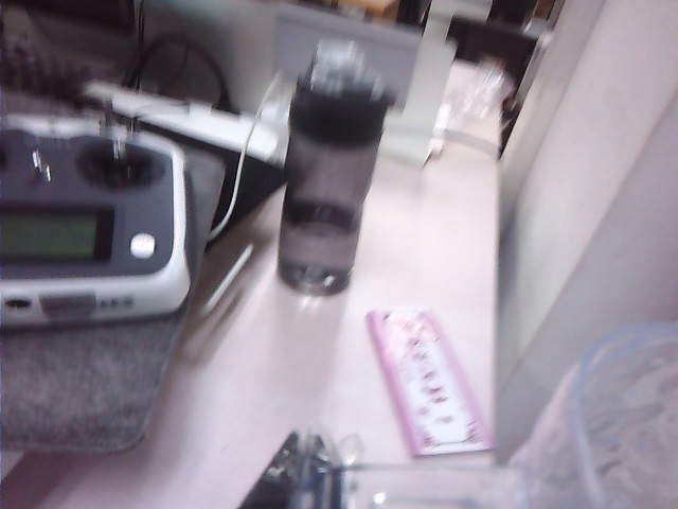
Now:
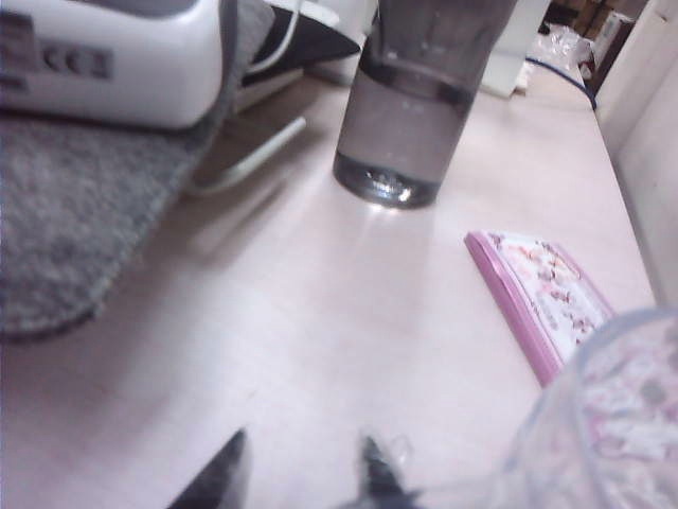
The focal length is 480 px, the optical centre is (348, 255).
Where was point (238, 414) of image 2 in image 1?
[218, 460]
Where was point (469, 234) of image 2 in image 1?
[367, 314]
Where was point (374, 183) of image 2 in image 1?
[305, 277]
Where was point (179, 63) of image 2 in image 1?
[168, 290]
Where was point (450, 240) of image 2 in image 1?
[356, 317]
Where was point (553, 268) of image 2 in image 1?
[421, 334]
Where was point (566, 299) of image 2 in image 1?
[423, 358]
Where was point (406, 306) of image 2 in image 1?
[319, 376]
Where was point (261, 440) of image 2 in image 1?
[230, 474]
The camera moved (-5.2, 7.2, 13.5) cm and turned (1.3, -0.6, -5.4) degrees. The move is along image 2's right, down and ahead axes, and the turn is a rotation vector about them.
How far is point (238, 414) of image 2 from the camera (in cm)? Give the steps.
Same point in image 1: (218, 460)
Lens distortion: small
Corrected for the turn = (218, 460) rotated by (-1.3, 0.6, 5.4) degrees = (203, 459)
Disparity in y = 459 - 414 = 45 px
Pixels from centre = 459 - 255 = 204 px
Depth = (focal length * move down - pixels from centre * move ahead) / disparity = (480 * 7.2 - 204 * 13.5) / 45 = (3456 - 2754) / 45 = 702 / 45 = 15.6 cm
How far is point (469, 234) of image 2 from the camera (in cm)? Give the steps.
Same point in image 1: (367, 314)
Lens distortion: small
Corrected for the turn = (367, 314) rotated by (-1.3, 0.6, 5.4) degrees = (366, 327)
Disparity in x = 366 - 469 = -103 px
Pixels from centre = 366 - 348 = 18 px
Depth = (focal length * move right - pixels from centre * move ahead) / disparity = (480 * (-5.2) - 18 * 13.5) / (-103) = (-2496 - 243) / (-103) = -2739 / (-103) = 26.6 cm
